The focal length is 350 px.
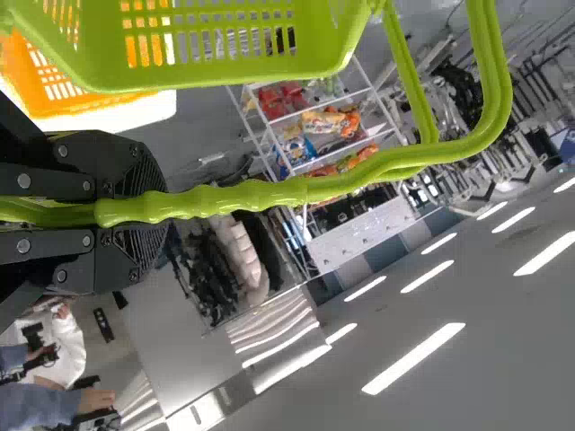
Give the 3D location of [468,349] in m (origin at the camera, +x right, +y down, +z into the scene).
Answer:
(1.624, 1.233, 3.127)

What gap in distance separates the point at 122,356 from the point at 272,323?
1.598m

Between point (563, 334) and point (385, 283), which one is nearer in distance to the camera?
point (563, 334)

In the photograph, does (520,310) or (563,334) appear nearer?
(563,334)

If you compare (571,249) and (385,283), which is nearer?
(571,249)

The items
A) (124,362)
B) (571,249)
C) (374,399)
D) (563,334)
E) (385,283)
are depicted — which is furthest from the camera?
(385,283)

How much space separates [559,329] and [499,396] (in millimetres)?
863

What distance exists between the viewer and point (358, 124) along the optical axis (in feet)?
7.066

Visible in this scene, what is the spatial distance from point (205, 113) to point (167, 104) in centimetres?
176.4

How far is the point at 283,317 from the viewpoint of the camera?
4069 millimetres

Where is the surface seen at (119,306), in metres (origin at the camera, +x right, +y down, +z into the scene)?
(-2.296, 1.297, 4.802)

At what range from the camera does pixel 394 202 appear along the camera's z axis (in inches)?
84.25

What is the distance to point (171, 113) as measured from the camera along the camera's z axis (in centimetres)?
119.6

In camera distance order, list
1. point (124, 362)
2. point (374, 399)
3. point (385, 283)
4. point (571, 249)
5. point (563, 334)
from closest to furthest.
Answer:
point (563, 334)
point (374, 399)
point (124, 362)
point (571, 249)
point (385, 283)

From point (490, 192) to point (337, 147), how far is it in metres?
1.996

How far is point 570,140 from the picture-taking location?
556.5cm

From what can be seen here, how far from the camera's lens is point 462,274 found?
5486mm

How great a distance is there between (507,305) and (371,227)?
2.488 m

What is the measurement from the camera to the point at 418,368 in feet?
10.655

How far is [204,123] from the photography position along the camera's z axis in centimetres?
295.5

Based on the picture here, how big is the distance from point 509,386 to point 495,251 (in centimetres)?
393.2

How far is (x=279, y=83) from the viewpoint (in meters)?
2.021

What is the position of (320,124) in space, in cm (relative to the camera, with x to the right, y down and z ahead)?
(18.4, -48.2, 193.9)
